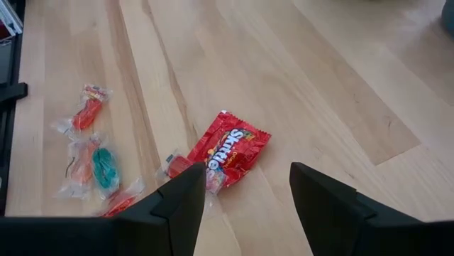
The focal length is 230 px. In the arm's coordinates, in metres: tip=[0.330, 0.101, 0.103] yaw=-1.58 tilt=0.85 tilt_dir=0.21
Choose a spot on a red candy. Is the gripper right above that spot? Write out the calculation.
Red candy: pixel (230, 144)
Going straight down, the gripper lands at: (270, 204)
Gap right in the image ≈ -0.033 m
Gap up in the image ≈ 0.055 m
Image right, in the arm's axes = (cos(yaw), sin(yaw)) = (cos(-1.58), sin(-1.58)) = (-0.009, -1.000)
Image up, in the arm's axes = (-sin(yaw), cos(yaw)) = (1.000, -0.009)
Move = gap right × image right + gap up × image up = -0.033 × (-0.009, -1.000) + 0.055 × (1.000, -0.009) = (0.055, 0.033) m
New position = tip + move = (0.330, 0.101) + (0.055, 0.033) = (0.385, 0.134) m
Distance to move = √(0.055² + 0.033²) = 0.064 m
Lined up (within 0.02 m)? 0.064 ≥ 0.02, so no
